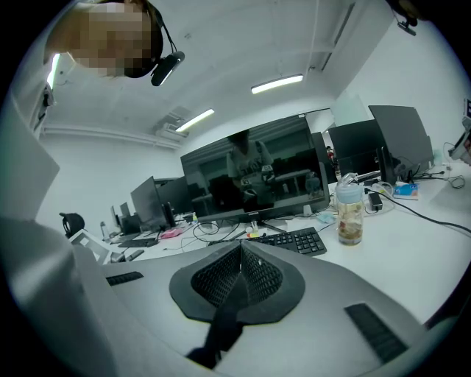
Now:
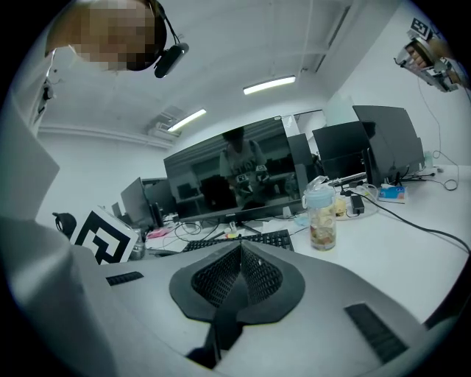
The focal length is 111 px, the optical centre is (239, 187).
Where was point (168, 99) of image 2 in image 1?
[176, 99]
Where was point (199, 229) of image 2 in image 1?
[216, 229]
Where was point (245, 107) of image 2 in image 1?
[254, 106]
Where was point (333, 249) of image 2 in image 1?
[359, 244]
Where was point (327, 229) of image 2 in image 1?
[355, 224]
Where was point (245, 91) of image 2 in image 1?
[253, 90]
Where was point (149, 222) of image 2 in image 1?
[161, 222]
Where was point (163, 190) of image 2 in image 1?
[174, 190]
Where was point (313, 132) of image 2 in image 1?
[328, 130]
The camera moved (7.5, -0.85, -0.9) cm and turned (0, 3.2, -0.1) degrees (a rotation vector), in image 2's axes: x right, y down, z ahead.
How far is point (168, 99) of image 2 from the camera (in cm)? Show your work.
In image 1: (176, 99)
Lens distortion: too large to triangulate
Depth by eye: about 216.1 cm
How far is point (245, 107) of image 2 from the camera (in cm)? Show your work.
In image 1: (254, 106)
Lens distortion: too large to triangulate
Depth by eye: about 275.4 cm
